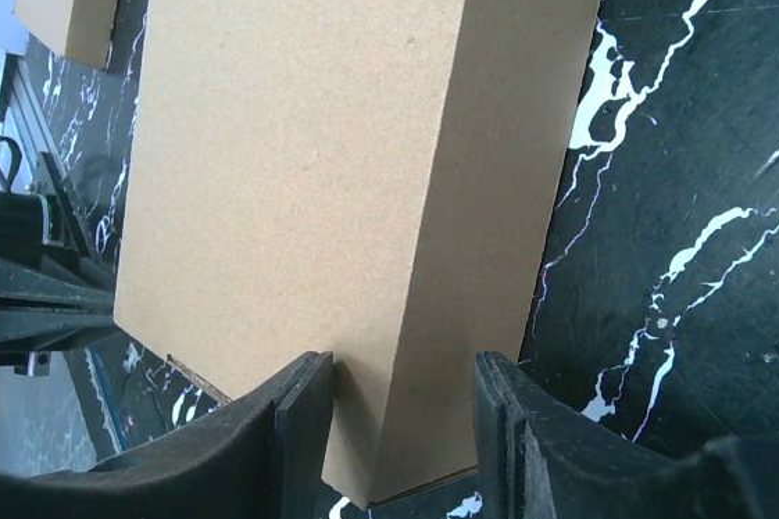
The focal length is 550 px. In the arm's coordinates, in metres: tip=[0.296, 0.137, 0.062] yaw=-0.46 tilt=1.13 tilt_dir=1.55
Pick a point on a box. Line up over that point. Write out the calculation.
Box: pixel (352, 139)
Going straight down, the gripper lands at: (401, 362)
Error right in the picture ~ -0.005 m
Error up in the picture ~ 0.060 m
Picture right, in the arm's axes = (cos(yaw), sin(yaw)) = (cos(-0.46), sin(-0.46)) = (0.896, -0.444)
Picture up, in the arm's axes = (-sin(yaw), cos(yaw)) = (0.444, 0.896)
Move = error right * picture right + error up * picture up = -0.005 * (0.896, -0.444) + 0.060 * (0.444, 0.896) = (0.022, 0.056) m
Target = tip + move = (0.296, 0.137) + (0.022, 0.056) = (0.318, 0.193) m
Length of the move = sqrt(0.022**2 + 0.056**2) = 0.060 m
Lined up before the move (within 0.02 m)? 0.060 >= 0.02, so no
